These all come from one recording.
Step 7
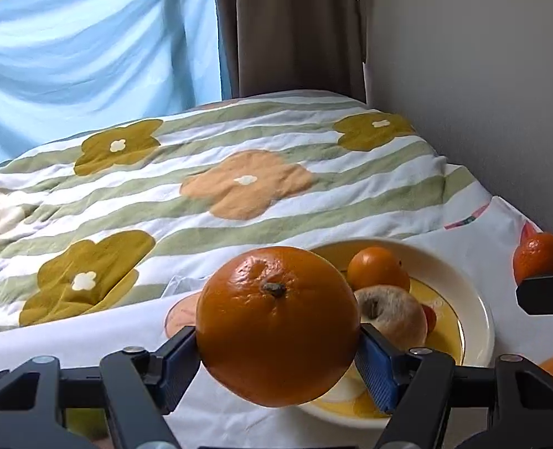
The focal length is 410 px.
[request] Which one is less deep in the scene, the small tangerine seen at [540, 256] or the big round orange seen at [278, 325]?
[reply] The big round orange.
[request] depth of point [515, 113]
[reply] About 859 millimeters.
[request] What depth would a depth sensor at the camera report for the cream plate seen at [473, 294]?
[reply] About 325 millimeters.
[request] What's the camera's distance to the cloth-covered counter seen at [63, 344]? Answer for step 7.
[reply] About 355 millimeters.
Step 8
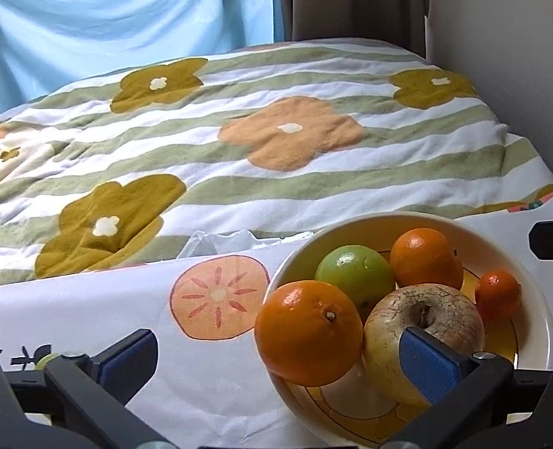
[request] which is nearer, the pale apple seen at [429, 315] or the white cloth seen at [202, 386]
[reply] The pale apple.
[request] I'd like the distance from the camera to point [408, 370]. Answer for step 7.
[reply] About 101 millimeters.
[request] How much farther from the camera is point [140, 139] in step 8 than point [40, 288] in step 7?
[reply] 169 millimeters.
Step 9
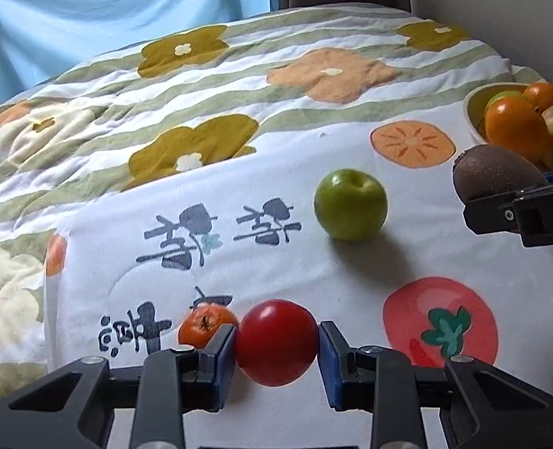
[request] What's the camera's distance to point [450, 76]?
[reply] About 854 millimeters.
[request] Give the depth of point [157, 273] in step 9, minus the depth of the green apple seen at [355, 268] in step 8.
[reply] 43 millimeters.
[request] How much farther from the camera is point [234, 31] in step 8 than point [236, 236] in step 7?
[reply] 668 millimeters.
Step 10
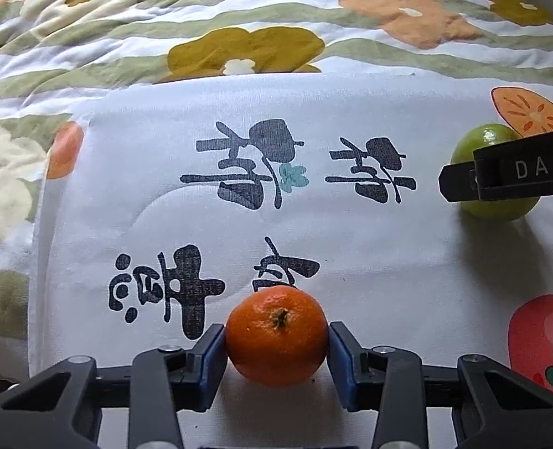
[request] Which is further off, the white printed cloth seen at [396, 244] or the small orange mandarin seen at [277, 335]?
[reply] The white printed cloth.
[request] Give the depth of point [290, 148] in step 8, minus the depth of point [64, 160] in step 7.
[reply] -332 millimeters.
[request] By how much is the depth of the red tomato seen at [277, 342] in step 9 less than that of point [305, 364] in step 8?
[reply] 73 millimeters.
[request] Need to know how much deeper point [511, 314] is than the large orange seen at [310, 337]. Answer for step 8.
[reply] About 48 millimeters.
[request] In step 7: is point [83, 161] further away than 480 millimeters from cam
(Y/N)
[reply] Y.
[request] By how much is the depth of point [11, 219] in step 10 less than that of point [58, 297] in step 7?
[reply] 258 millimeters.
